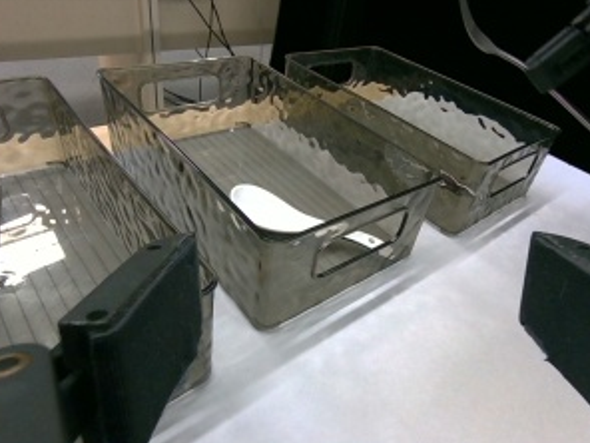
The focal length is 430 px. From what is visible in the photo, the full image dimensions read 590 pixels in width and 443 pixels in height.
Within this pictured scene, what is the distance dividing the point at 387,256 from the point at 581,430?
6.31 inches

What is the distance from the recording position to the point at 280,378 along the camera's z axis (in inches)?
9.84

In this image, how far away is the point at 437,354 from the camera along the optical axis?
27.4 centimetres

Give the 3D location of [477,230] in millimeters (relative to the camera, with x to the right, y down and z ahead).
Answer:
(169, 8, 388)

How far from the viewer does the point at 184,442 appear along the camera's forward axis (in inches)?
8.53

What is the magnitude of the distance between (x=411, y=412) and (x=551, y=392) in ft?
0.316

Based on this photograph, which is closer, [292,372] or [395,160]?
[292,372]

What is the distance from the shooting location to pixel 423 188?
29.0cm

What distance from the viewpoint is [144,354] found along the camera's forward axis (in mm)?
71

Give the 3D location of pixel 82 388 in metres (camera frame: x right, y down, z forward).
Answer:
(-0.031, 0.024, 0.065)

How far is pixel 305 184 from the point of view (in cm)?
41.3

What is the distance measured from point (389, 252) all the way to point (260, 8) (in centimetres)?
159.7

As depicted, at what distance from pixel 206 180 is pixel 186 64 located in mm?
209

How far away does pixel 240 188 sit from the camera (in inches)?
13.77

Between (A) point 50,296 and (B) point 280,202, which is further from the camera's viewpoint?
(B) point 280,202

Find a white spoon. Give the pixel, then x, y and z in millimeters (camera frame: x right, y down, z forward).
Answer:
(268,206), at (-20, -12, 347)

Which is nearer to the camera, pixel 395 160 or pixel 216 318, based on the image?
pixel 216 318

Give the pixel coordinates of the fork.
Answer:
(489, 40)

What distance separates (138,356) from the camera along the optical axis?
0.226 ft
